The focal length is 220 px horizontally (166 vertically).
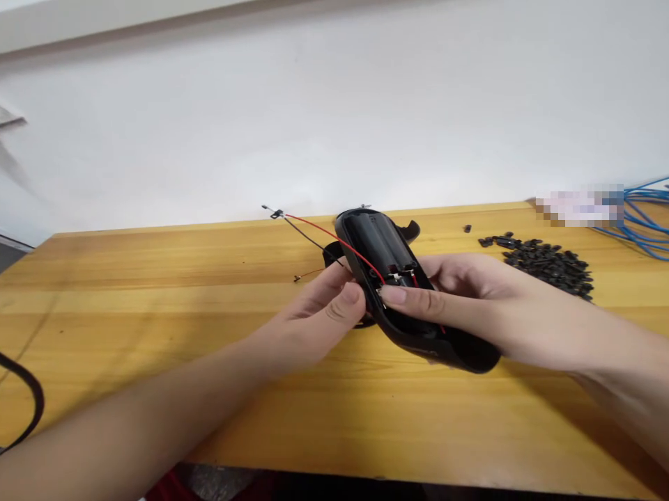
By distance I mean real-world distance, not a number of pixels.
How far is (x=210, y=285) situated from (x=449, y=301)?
31.0 cm

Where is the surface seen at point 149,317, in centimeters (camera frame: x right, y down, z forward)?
(-24.9, 12.0, 28.9)

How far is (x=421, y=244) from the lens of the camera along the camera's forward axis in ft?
1.108

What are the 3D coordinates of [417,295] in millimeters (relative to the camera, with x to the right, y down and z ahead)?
(48, 35, 130)

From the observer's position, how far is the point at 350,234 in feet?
0.494

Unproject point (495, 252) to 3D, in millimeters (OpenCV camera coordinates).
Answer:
(219, 4, 313)

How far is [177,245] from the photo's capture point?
38.6 cm

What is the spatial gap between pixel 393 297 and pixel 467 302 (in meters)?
0.037

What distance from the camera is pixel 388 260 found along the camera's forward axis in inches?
5.83

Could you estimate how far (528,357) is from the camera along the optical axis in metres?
0.108

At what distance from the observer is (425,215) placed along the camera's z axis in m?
0.378

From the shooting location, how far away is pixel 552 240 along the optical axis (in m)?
0.318

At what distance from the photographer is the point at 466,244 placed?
0.330 m

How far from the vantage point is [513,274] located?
0.438 ft
